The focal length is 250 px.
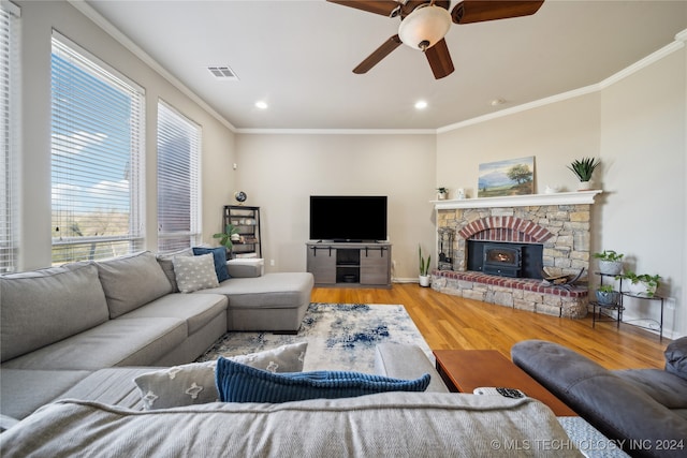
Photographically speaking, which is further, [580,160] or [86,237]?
[580,160]

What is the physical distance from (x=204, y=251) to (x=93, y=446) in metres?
2.87

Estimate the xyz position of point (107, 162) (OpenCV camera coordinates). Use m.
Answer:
(-2.11, -0.60, 2.25)

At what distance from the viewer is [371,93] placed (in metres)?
3.29

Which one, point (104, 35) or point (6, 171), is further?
point (104, 35)

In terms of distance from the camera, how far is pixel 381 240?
4.44 metres

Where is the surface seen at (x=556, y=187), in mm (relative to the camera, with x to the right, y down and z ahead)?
(2960, -581, 3490)

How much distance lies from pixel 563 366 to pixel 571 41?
9.62 feet

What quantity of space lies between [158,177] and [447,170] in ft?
14.2

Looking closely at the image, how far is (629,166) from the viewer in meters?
2.88

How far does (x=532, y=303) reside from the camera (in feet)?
10.8

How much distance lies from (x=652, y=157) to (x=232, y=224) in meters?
5.49

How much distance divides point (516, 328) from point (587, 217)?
5.80 feet

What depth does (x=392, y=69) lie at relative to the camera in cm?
276

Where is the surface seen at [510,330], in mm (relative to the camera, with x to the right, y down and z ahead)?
(1787, 1091, 2689)

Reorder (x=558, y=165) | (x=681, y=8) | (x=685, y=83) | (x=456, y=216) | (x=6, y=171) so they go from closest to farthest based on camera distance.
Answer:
1. (x=6, y=171)
2. (x=681, y=8)
3. (x=685, y=83)
4. (x=558, y=165)
5. (x=456, y=216)

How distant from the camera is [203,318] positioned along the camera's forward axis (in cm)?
196

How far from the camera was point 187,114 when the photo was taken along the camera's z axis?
3.32 m

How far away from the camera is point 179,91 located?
316 cm

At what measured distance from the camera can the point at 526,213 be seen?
3.64m

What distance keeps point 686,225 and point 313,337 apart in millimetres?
3686

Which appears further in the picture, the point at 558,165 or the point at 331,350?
the point at 558,165

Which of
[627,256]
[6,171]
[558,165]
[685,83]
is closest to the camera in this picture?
[6,171]
